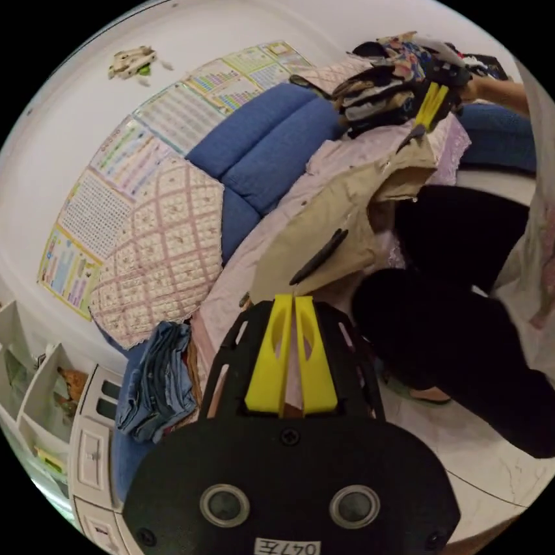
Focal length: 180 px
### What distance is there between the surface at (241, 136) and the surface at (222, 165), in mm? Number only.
244

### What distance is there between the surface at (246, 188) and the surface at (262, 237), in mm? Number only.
372

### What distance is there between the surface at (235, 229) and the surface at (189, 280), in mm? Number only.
381

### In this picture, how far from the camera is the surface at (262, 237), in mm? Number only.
902

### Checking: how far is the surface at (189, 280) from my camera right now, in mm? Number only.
932

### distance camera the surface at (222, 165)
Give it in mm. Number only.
998

